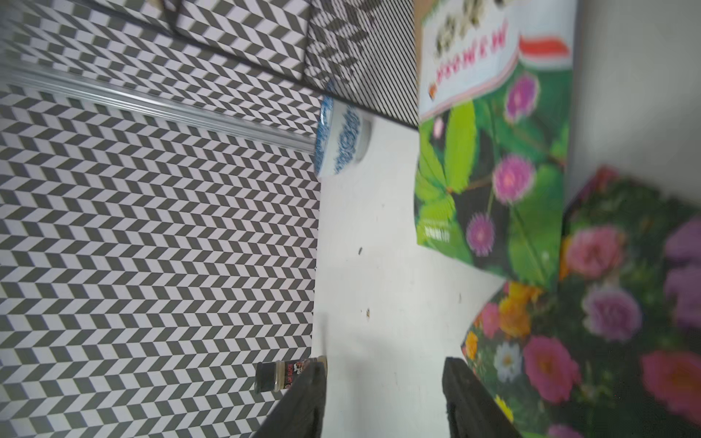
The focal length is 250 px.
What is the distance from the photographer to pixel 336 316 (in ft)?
1.14

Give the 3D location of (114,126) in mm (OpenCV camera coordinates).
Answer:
(-533, -200, 530)

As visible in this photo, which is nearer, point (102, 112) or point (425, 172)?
point (425, 172)

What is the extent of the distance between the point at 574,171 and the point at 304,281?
24.10 inches

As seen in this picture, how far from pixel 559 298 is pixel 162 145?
73.3cm

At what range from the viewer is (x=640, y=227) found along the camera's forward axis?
0.07 m

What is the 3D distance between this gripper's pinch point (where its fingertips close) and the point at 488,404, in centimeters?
4.1

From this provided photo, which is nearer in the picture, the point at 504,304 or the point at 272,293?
the point at 504,304

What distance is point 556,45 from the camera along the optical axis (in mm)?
89

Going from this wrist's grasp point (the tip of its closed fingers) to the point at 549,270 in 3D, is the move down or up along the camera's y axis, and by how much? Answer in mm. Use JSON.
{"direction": "up", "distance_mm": 36}

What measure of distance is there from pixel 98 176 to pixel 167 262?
211mm

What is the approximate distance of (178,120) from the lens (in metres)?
0.57

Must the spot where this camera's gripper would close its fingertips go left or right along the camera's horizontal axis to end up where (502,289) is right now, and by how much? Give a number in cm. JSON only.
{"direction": "right", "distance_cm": 5.9}

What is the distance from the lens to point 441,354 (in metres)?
0.14

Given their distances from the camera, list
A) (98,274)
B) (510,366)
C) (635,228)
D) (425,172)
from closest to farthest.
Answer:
1. (635,228)
2. (510,366)
3. (425,172)
4. (98,274)

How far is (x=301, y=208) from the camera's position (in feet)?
2.20

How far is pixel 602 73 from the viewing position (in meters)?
0.09

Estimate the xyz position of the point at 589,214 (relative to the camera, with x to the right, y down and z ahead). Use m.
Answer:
(0.078, -0.004, 0.084)

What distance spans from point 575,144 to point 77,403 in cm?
75.3

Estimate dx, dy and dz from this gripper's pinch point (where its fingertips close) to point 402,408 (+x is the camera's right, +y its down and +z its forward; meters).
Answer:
(0.025, 0.070, 0.079)

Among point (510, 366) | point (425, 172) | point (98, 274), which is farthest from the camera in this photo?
point (98, 274)

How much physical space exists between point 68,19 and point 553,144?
2.241 feet

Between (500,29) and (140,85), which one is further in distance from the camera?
(140,85)

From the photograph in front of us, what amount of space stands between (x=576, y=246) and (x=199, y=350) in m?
0.66

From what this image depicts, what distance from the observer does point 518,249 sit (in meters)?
0.10

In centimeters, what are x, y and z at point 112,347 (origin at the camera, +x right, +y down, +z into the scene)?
(-47.4, 21.8, 46.8)

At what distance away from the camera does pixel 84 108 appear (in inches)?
20.25
